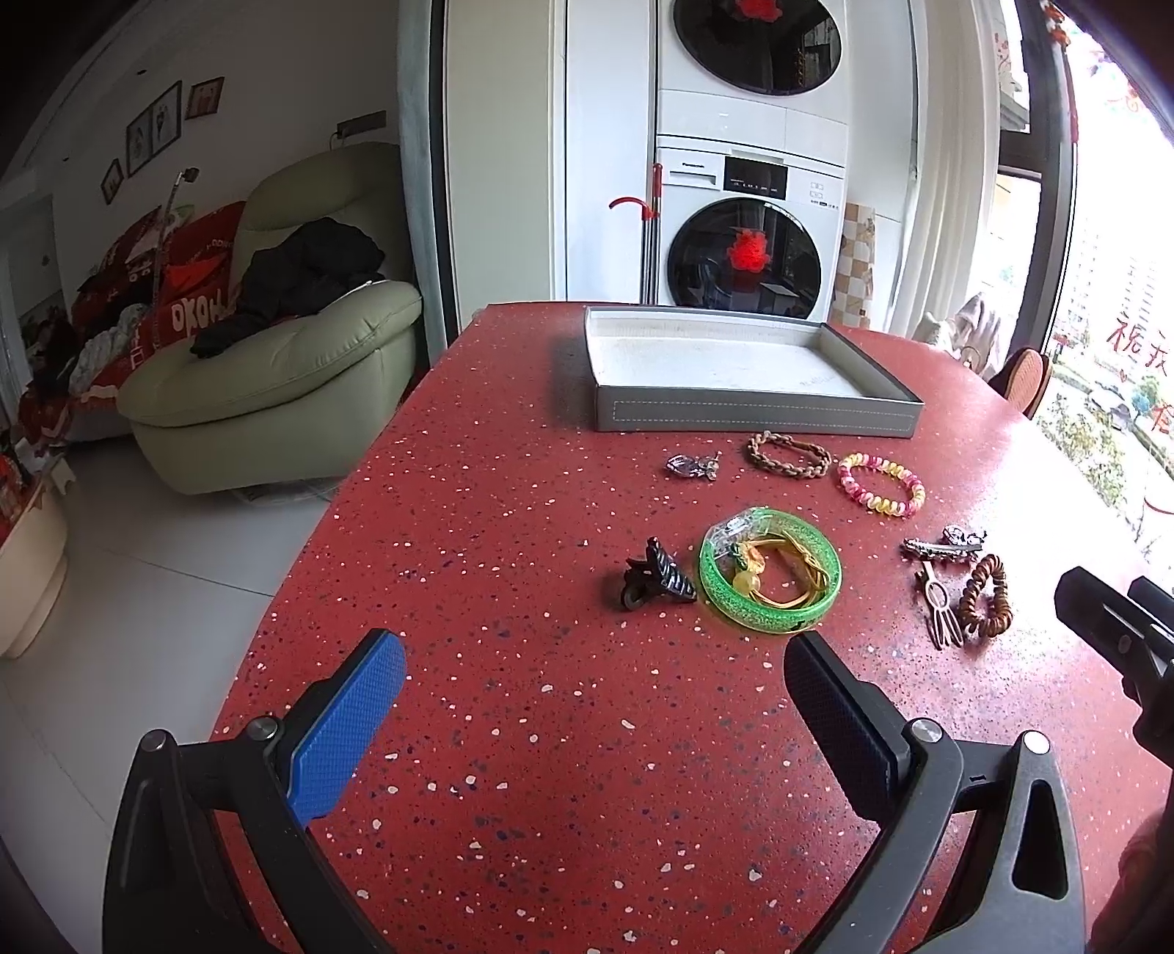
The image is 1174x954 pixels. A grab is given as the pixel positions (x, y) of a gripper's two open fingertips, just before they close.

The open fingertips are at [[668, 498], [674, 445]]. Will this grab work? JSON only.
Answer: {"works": false, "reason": "slips"}

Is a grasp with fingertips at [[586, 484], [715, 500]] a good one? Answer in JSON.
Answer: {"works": false, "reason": "misses"}

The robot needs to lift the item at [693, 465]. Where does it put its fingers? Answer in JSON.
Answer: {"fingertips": [[632, 466], [750, 476]]}

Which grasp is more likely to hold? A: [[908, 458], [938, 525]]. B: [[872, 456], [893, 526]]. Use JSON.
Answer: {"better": "B", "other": "slips"}

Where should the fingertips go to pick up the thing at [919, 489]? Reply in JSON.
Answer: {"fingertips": [[838, 455], [928, 521]]}

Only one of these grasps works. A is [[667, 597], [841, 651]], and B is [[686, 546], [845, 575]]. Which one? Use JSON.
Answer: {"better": "B", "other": "finger_hits_object"}

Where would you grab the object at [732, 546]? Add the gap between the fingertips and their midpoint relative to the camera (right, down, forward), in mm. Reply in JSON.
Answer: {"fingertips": [[683, 562], [843, 608]], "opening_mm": 87, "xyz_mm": [86, 42, 212]}

